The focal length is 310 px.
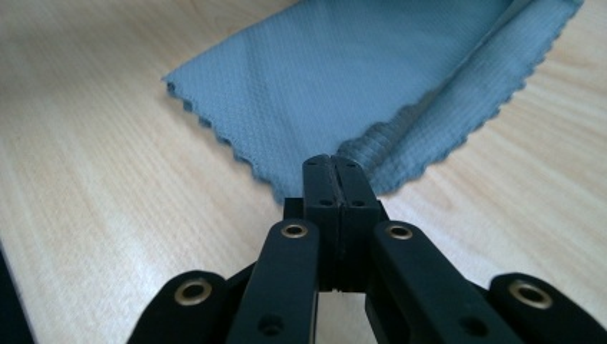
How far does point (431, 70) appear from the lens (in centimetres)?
16.1

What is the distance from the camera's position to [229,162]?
132 millimetres

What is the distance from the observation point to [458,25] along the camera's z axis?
0.599ft

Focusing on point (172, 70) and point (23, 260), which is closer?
point (23, 260)

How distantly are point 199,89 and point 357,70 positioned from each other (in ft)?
0.264

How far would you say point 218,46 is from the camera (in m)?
0.169

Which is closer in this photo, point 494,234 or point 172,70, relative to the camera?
point 494,234

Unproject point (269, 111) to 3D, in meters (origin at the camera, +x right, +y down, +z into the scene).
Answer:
(-0.016, -0.028, 0.146)

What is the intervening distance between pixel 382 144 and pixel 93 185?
119 mm

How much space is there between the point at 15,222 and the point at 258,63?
123 mm

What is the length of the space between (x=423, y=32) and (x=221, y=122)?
0.127 meters

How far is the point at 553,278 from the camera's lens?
105mm

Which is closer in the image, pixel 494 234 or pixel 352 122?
pixel 494 234

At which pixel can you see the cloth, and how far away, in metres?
(344, 86), 0.156 metres

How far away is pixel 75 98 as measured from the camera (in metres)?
0.154

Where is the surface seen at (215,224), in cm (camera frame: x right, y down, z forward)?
(-3.3, 2.0, 11.7)

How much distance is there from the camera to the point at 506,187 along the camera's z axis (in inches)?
4.93

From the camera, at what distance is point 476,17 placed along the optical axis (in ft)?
0.611
